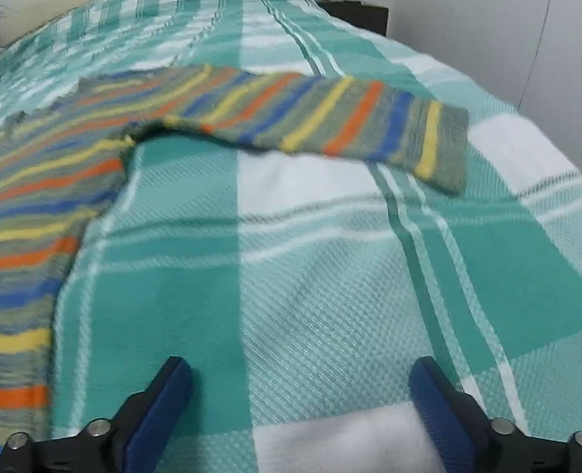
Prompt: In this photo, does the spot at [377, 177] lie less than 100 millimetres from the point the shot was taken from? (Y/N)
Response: N

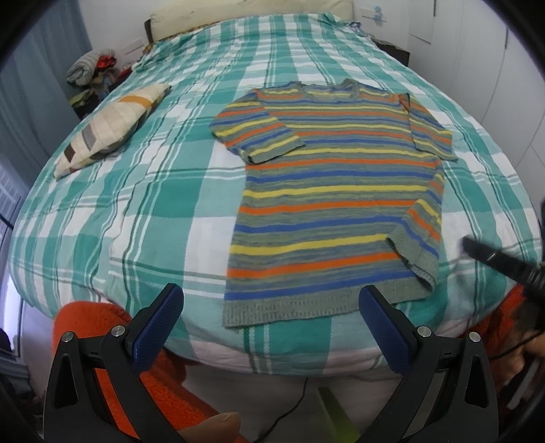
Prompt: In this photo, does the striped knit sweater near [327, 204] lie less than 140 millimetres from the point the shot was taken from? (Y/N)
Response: N

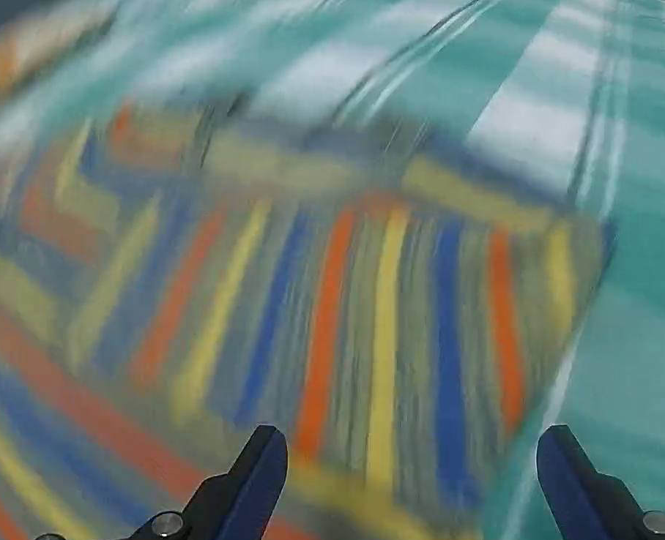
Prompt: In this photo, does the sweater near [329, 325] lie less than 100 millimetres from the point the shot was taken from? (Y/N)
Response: N

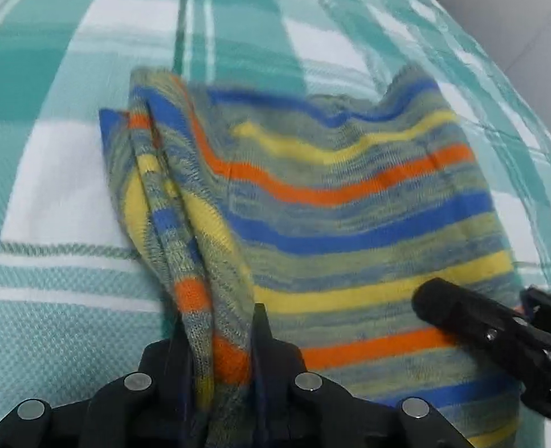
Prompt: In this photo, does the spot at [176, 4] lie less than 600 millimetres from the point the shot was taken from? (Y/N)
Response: Y

